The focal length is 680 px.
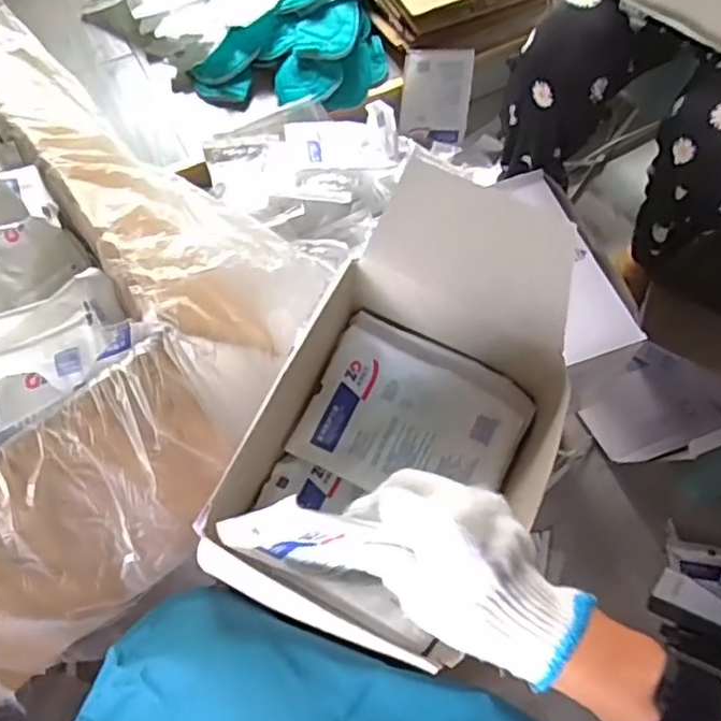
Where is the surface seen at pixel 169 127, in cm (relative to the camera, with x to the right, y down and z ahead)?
(-33.6, -40.9, 118.6)

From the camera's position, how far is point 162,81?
1.257m

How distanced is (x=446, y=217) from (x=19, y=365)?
360 millimetres

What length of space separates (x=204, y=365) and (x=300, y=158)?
25.98 inches

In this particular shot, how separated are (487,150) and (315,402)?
0.856m

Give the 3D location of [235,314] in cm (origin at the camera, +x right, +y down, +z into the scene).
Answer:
(-11.4, -4.2, 62.1)

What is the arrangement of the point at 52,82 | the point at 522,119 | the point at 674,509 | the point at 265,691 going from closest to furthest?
the point at 265,691 → the point at 52,82 → the point at 522,119 → the point at 674,509

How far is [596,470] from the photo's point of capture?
1.078 metres

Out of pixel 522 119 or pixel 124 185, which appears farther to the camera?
pixel 522 119

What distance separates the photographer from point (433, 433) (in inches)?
24.23

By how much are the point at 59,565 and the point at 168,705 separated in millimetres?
139

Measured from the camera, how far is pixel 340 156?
3.726 feet

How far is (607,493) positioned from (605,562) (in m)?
0.106

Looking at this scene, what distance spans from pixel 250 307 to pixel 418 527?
0.308 metres

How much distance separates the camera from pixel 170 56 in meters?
1.245

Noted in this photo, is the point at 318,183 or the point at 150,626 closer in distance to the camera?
the point at 150,626

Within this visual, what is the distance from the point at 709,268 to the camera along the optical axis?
3.524 feet

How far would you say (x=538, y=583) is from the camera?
418 mm

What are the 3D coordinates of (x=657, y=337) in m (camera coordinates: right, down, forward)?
(0.441, -0.034, 1.023)

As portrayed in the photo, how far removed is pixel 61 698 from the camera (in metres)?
0.611

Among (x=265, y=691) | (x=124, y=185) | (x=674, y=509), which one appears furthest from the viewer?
(x=674, y=509)

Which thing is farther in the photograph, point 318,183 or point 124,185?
point 318,183

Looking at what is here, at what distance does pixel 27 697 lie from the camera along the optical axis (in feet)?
1.945
